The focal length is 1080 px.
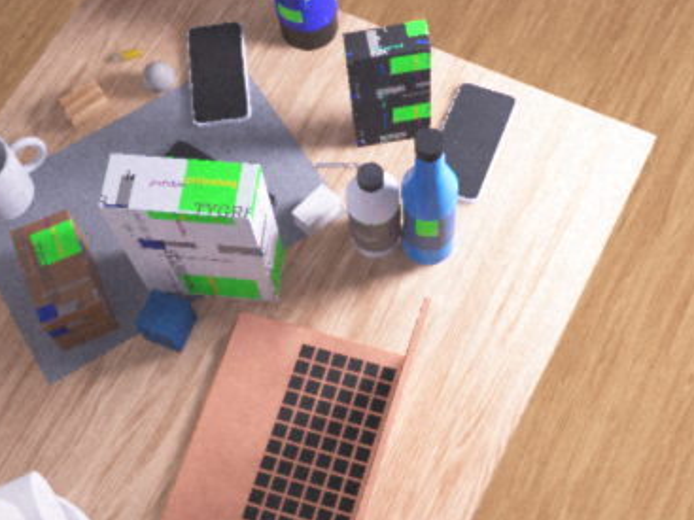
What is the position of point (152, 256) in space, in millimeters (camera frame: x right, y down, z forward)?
(-211, -4, 1176)

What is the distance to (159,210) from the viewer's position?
3.517ft

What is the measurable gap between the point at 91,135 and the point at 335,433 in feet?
1.645

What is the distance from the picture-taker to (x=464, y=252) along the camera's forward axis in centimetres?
126.6

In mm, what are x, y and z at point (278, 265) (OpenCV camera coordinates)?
(-78, 7, 1246)

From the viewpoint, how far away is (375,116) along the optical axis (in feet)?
4.182

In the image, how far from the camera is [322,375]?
1.200 meters

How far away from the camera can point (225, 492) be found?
115.3cm

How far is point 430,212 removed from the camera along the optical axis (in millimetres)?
1139

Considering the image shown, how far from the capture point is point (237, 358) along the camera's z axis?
47.91 inches

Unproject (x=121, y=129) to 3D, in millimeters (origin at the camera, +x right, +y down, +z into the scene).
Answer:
(-281, -163, 1367)

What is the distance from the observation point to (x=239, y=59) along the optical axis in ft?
4.559

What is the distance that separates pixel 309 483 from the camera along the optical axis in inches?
45.33

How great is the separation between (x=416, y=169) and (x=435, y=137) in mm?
47
